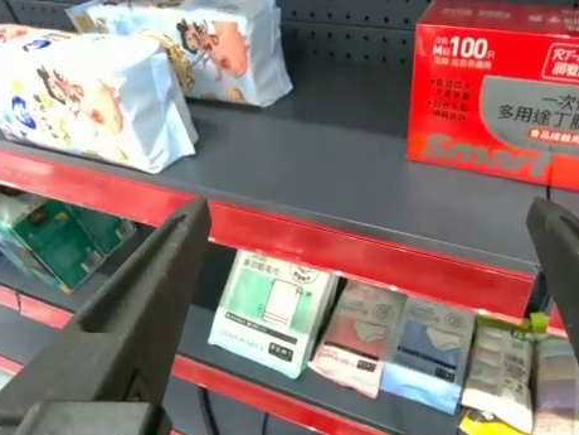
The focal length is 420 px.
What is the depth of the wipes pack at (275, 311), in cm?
73.4
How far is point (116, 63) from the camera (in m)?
0.349
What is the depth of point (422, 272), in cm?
32.2
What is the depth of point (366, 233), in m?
0.335
